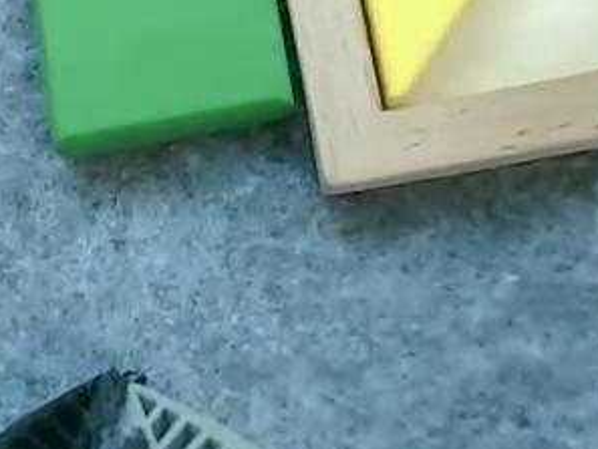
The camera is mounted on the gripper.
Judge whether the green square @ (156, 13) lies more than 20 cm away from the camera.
No.

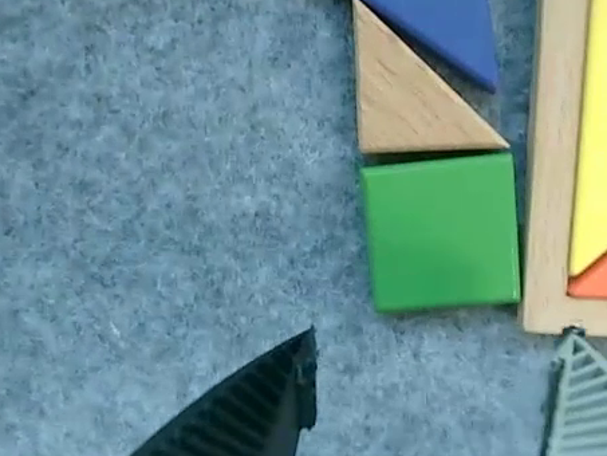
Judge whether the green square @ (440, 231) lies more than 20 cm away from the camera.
No.

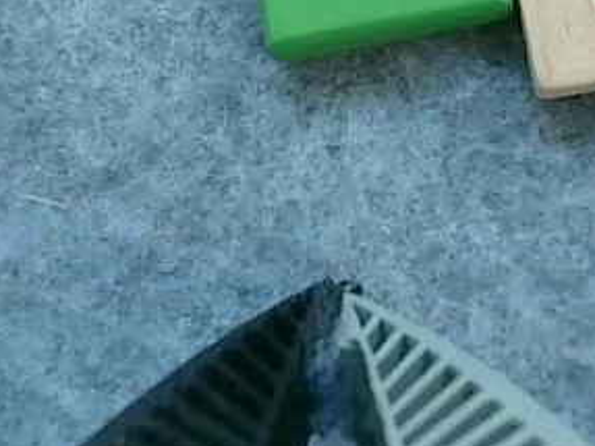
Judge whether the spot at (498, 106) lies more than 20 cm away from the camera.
No.

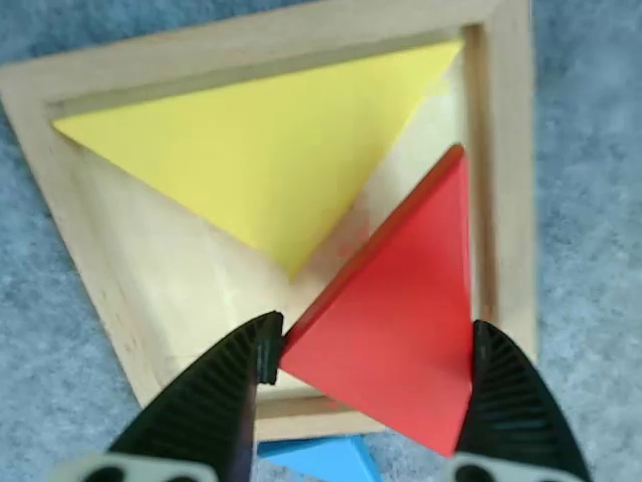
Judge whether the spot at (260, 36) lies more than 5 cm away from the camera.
Yes.

